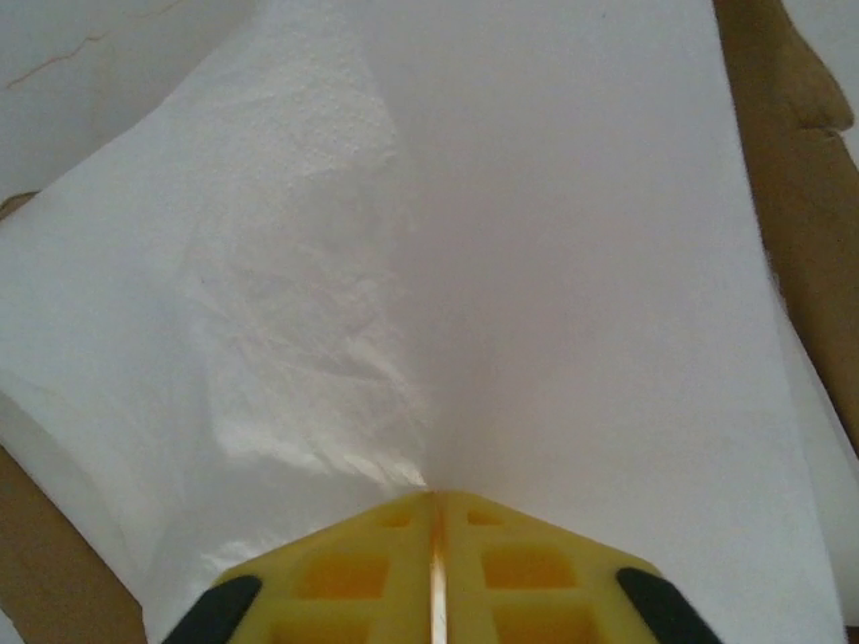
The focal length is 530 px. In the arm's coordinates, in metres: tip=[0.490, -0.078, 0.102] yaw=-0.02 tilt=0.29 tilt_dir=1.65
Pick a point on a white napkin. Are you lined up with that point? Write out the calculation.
White napkin: at (537, 267)
Going straight down, the gripper lands at: (442, 442)
Gap right in the picture ≈ 0.023 m
Gap up in the picture ≈ 0.041 m
Picture right, in the arm's axes = (cos(yaw), sin(yaw)) = (cos(-0.02), sin(-0.02)) = (1.000, -0.020)
Picture up, in the arm's axes = (-sin(yaw), cos(yaw)) = (0.020, 1.000)
Move = gap right × picture right + gap up × picture up = 0.023 × (1.000, -0.020) + 0.041 × (0.020, 1.000) = (0.024, 0.041) m
Target = tip + move = (0.490, -0.078) + (0.024, 0.041) = (0.514, -0.037) m
Length of the move = √(0.024² + 0.041²) = 0.048 m
Lined up (within 0.02 m)? 0.048 ≥ 0.02, so no
